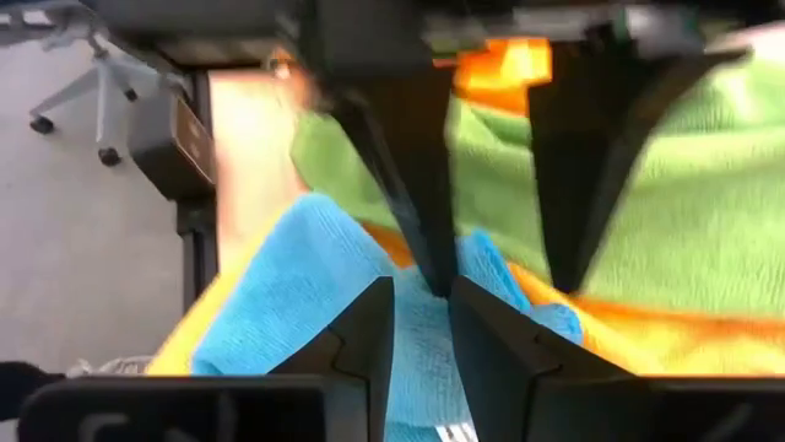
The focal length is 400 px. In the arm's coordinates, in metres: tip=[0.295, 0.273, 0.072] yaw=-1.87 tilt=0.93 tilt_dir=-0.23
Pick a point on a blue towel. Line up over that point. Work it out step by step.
Blue towel: at (320, 259)
Where the gripper would land: (427, 344)
Error right in the image ≈ -0.046 m
Error up in the image ≈ 0.040 m
Image right, in the arm's axes = (cos(yaw), sin(yaw)) = (cos(-1.87), sin(-1.87)) = (-0.295, -0.956)
Image up, in the arm's axes = (-sin(yaw), cos(yaw)) = (0.956, -0.295)
Move = error right * image right + error up * image up = -0.046 * (-0.295, -0.956) + 0.040 * (0.956, -0.295) = (0.052, 0.032) m
New position = tip + move = (0.295, 0.273) + (0.052, 0.032) = (0.347, 0.305) m
Distance to move = sqrt(0.052^2 + 0.032^2) = 0.061 m
Lined up already (within 0.02 m)? 0.061 >= 0.02, so no
